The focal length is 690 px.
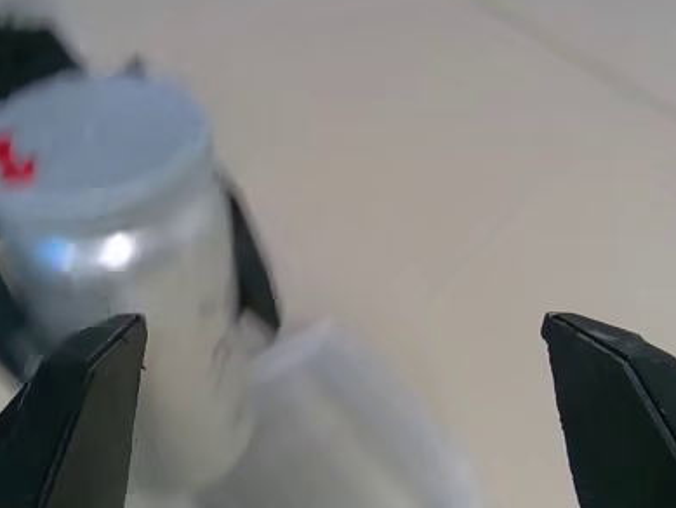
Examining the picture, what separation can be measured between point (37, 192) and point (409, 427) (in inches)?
9.30

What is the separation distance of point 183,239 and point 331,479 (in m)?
0.207

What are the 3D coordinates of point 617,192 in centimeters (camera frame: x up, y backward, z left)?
(4.2, -48.5, -19.1)

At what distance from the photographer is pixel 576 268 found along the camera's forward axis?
0.430m

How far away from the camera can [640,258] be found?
44.0cm

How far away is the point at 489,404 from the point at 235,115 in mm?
297

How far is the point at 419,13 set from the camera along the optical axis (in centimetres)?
66.8

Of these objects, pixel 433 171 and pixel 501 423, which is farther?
pixel 433 171

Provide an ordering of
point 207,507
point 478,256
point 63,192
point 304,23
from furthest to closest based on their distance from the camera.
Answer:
point 304,23 → point 478,256 → point 207,507 → point 63,192

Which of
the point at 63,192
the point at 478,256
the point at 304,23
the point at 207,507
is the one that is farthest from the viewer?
the point at 304,23

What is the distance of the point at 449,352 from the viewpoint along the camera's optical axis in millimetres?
377

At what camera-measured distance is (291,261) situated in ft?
1.378

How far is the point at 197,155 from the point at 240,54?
48.0cm

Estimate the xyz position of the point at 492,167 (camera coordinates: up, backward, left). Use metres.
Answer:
(0.060, -0.498, -0.109)

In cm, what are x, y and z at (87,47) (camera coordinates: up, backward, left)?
(18.0, -59.8, 21.9)

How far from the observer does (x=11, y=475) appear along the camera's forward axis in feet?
0.251

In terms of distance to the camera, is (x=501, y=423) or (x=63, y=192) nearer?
(x=63, y=192)

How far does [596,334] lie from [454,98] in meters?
0.474

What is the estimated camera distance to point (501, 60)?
0.609m

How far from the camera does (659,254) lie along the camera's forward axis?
0.444 meters

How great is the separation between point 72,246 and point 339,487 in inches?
8.55

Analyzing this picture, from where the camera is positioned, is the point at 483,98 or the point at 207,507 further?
the point at 483,98

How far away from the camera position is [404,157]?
50.2 centimetres
